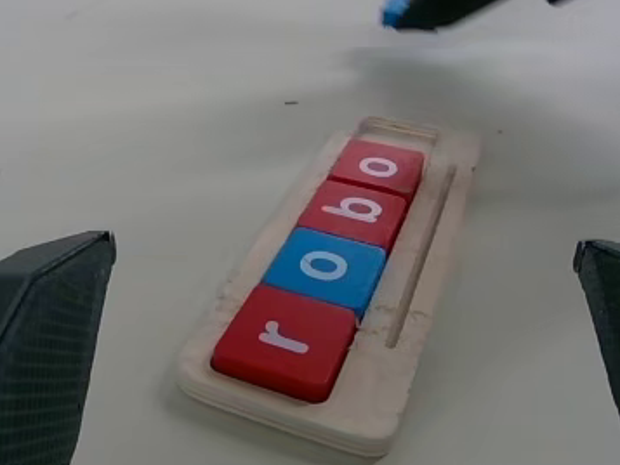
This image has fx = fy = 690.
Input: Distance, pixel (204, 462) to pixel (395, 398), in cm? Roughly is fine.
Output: 5cm
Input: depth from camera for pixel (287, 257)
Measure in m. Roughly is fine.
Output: 0.20m
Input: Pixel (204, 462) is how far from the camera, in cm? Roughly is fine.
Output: 16cm
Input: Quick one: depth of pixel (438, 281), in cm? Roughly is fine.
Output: 20cm
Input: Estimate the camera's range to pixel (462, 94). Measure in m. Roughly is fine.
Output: 0.32m
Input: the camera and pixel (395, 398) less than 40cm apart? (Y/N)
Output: Y
